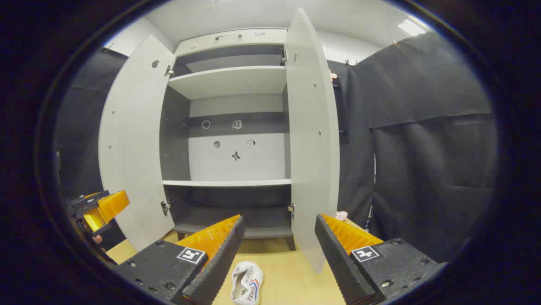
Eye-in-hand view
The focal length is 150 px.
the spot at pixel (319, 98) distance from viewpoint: 21 cm
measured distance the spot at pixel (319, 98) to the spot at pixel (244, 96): 57 cm
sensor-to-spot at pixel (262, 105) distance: 70 cm
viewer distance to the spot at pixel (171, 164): 50 cm
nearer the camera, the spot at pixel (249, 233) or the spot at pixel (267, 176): the spot at pixel (249, 233)
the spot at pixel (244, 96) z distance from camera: 69 cm
